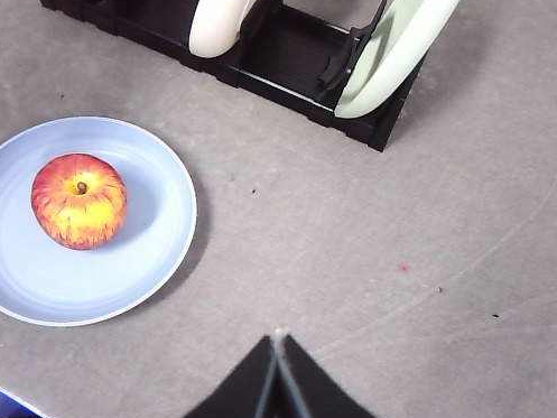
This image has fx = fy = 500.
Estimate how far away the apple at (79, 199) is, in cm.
40.5
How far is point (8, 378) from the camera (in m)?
0.404
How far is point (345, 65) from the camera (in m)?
0.515
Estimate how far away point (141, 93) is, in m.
0.522
